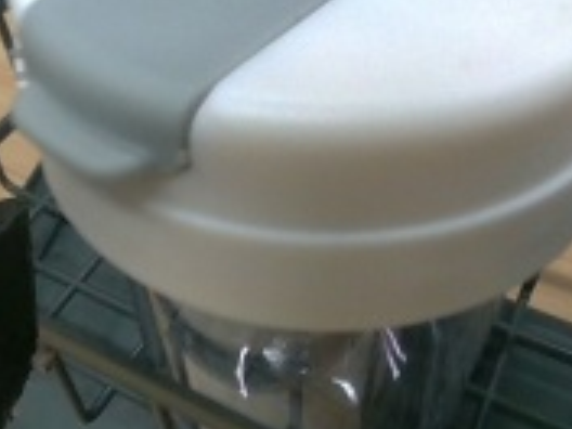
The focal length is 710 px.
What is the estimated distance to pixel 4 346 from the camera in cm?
8.1

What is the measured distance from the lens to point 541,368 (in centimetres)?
20.2

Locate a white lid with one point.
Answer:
(463, 63)

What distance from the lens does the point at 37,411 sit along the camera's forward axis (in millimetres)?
205

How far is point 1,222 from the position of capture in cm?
8.1

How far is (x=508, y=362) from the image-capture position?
0.20 metres
